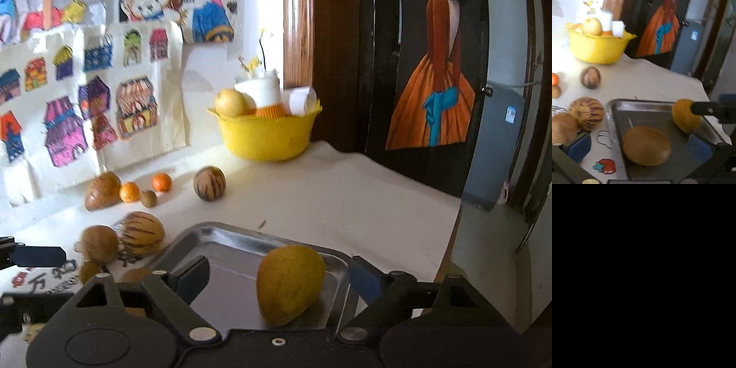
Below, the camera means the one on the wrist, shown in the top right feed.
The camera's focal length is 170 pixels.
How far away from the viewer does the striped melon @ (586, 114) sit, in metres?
0.221m
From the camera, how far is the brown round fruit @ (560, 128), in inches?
7.1in
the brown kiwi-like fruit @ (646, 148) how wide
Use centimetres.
6.4cm
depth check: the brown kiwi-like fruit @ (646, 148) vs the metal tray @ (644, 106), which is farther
the metal tray
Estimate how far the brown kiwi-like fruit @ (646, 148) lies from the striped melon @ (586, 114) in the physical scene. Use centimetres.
9.3cm
